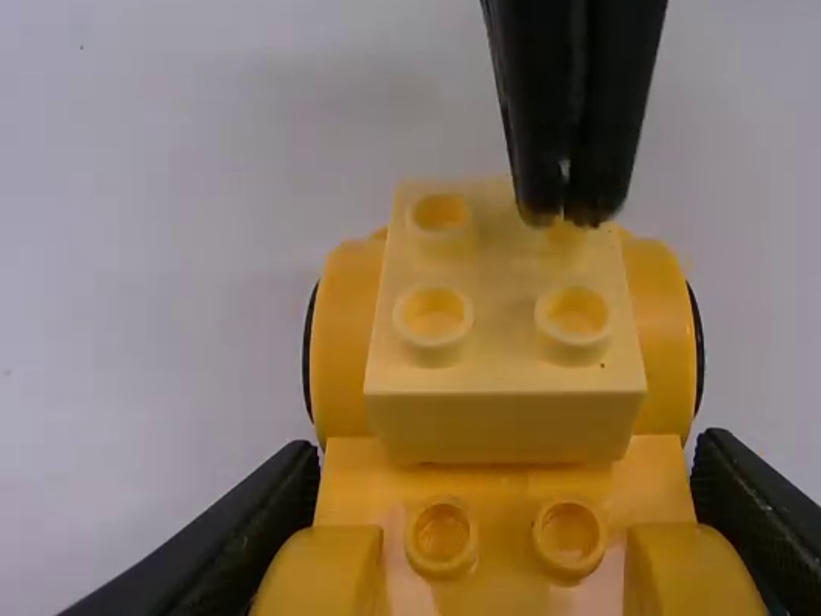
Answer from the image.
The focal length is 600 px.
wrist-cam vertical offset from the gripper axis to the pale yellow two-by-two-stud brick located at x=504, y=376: 27mm up
